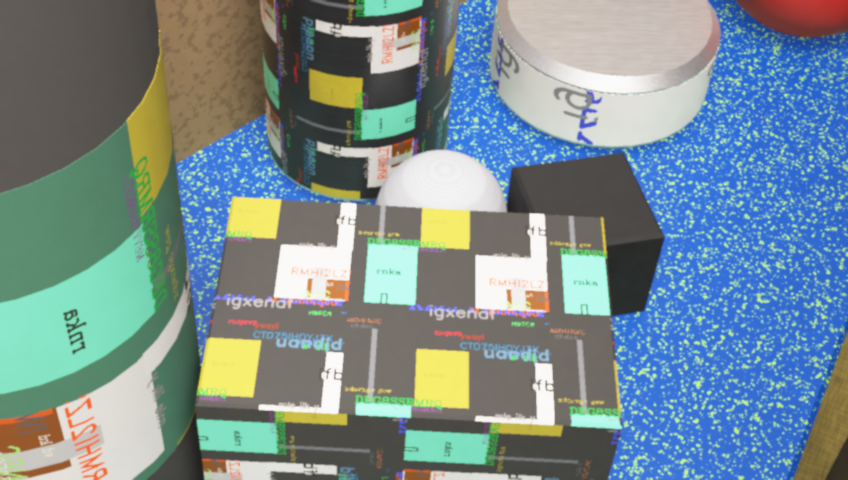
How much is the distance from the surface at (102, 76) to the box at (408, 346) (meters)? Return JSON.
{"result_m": 0.127}
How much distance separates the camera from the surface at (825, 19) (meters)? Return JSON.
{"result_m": 0.507}
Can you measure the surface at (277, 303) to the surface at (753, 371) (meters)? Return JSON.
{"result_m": 0.164}
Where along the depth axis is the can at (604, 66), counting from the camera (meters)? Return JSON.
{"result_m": 0.464}
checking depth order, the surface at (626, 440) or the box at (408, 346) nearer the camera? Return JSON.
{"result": "box at (408, 346)"}
